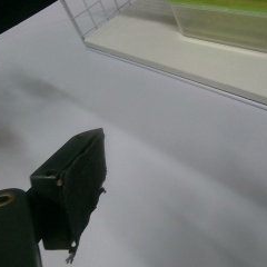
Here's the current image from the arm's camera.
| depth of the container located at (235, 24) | 9 inches |
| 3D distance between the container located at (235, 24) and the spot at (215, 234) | 8 inches |
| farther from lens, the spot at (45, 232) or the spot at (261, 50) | the spot at (261, 50) |
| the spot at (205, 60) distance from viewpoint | 10 inches |
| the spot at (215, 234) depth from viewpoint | 6 inches |
